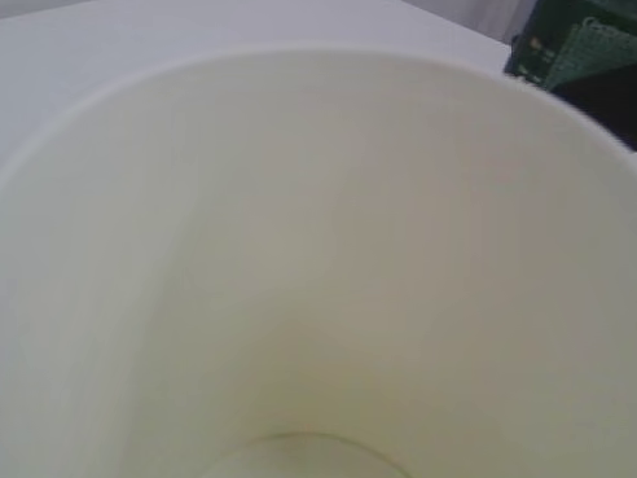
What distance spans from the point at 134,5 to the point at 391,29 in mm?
253

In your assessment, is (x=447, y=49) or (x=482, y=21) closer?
(x=447, y=49)

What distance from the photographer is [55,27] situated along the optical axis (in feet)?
1.536

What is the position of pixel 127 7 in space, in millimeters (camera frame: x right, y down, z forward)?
(-160, -194, 531)

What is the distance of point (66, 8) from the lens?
1.639ft

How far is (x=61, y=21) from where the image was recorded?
1.569 ft

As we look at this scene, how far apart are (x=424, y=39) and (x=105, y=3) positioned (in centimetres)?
30.4

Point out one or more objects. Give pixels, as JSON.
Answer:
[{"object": "green label", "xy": [602, 31]}]

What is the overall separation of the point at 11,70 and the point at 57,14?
0.341ft

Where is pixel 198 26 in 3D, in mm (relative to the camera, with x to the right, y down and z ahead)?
(-102, -180, 539)

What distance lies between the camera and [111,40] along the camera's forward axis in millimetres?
475

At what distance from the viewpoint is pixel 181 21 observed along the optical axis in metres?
0.537

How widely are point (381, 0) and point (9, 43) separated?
41.4 cm

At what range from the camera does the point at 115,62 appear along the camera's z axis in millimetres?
449

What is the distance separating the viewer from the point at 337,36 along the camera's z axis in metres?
0.595

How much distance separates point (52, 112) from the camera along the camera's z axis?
1.242 feet

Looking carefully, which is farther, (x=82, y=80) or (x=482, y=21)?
(x=482, y=21)
